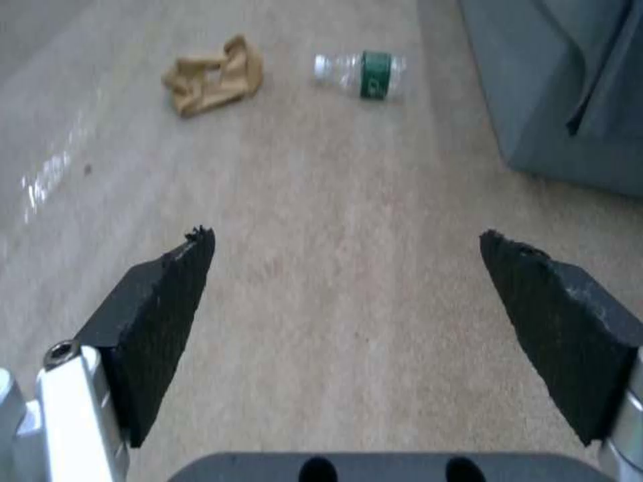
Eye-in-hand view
Straight-line distance, the surface at (x=449, y=22) to the surface at (x=430, y=377): 77.5cm.
The surface at (x=449, y=22) has a depth from the camera of 86.3cm.
The distance between the lens and the surface at (x=473, y=434) is 33.8cm.
The distance of the surface at (x=473, y=434) from the surface at (x=609, y=60) is about 36.8cm.
The front-to-back separation from the surface at (x=430, y=377) back to the surface at (x=426, y=251) is 9.2cm.
Measured from the camera, the farther of the surface at (x=613, y=283) and the surface at (x=75, y=50) is the surface at (x=75, y=50).
As the crow flies, the surface at (x=75, y=50) to the surface at (x=426, y=251) is 71.0cm.
